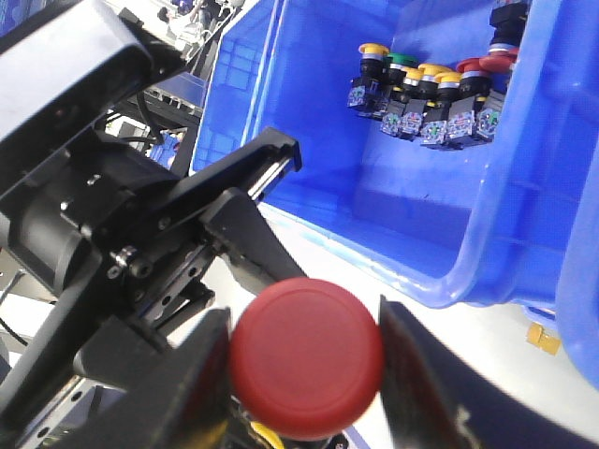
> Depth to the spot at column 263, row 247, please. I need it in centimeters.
18.9 centimeters
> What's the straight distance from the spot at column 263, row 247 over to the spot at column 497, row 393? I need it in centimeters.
12.4 centimeters
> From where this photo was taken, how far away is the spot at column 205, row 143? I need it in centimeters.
87.0 centimeters
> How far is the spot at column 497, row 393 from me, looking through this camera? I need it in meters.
0.075 meters
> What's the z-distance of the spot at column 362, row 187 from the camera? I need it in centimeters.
59.8 centimeters
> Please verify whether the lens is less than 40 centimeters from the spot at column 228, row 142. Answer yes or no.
no
